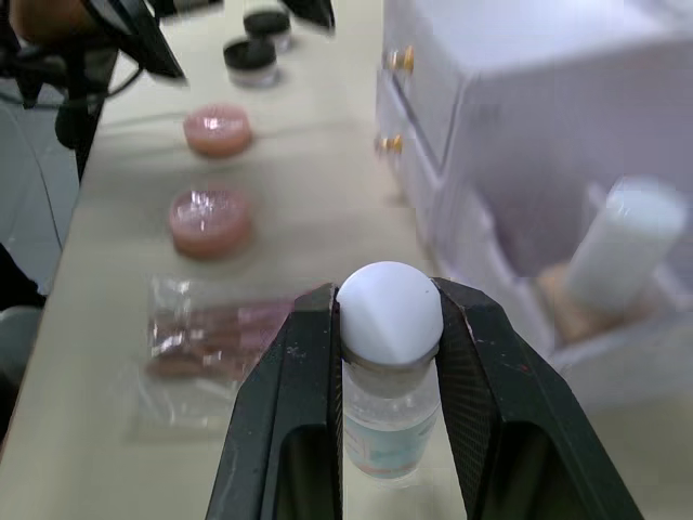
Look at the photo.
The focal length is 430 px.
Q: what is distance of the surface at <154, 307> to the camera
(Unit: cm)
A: 23.7 cm.
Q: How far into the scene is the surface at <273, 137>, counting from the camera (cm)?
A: 34.6 cm.
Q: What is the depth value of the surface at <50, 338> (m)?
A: 0.227 m.
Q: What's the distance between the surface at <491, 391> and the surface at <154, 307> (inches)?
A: 8.6 in.
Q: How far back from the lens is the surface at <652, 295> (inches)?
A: 5.4 in.
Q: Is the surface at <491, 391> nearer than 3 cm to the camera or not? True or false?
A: False.
